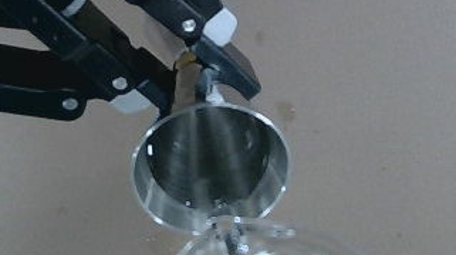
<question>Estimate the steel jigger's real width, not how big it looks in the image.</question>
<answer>~4.7 cm</answer>
